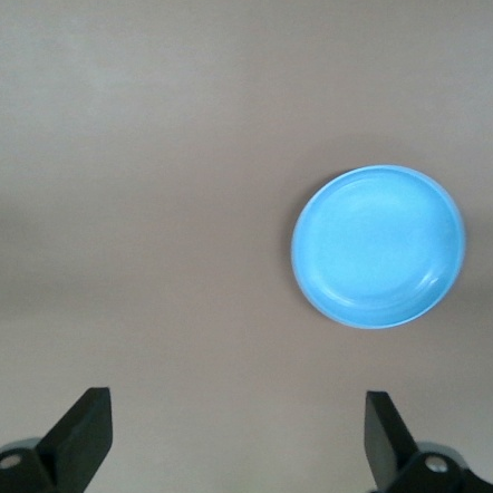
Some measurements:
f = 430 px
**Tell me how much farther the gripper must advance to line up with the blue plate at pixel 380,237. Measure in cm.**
35.7 centimetres

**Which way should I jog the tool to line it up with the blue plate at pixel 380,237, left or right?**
Right

